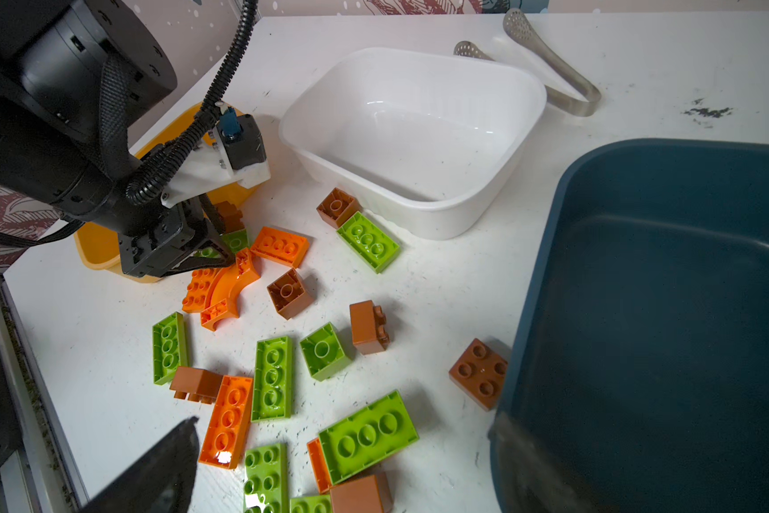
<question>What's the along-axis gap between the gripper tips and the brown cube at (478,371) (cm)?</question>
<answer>8.8</answer>
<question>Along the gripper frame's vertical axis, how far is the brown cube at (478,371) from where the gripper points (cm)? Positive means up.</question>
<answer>-6.7</answer>
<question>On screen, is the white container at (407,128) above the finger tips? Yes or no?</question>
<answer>Yes.</answer>
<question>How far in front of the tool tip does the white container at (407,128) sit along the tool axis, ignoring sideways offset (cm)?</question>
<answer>32.9</answer>
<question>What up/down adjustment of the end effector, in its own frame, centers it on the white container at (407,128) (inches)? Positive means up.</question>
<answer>+2.3</answer>
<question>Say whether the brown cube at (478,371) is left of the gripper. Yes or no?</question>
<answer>No.</answer>
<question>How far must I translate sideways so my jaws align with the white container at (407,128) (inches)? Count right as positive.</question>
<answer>+3.0</answer>
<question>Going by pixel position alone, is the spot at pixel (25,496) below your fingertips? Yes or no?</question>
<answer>Yes.</answer>
